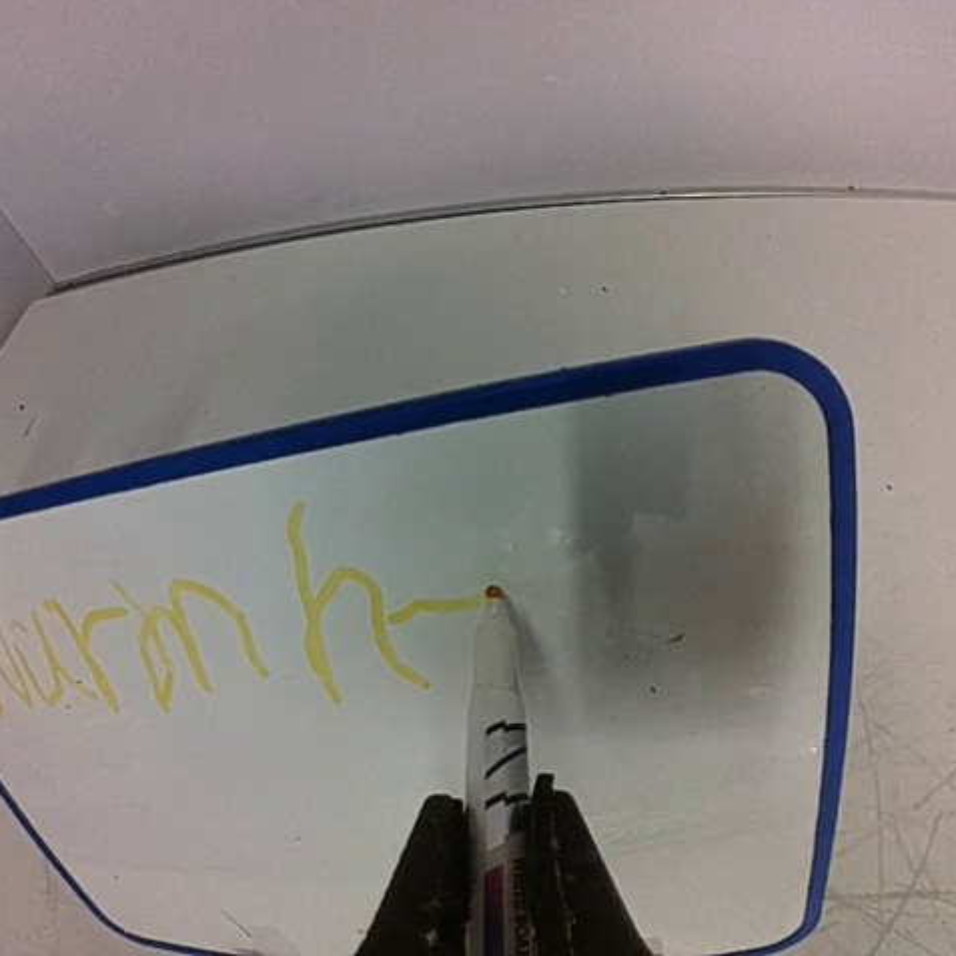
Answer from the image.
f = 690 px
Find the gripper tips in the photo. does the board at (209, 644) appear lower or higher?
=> higher
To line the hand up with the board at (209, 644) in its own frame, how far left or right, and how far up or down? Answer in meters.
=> left: 0.076 meters / down: 0.025 meters
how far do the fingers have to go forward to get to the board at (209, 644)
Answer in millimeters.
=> 67 millimeters
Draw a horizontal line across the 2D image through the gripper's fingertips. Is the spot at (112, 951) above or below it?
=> below
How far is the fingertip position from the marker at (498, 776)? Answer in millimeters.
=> 8 millimeters
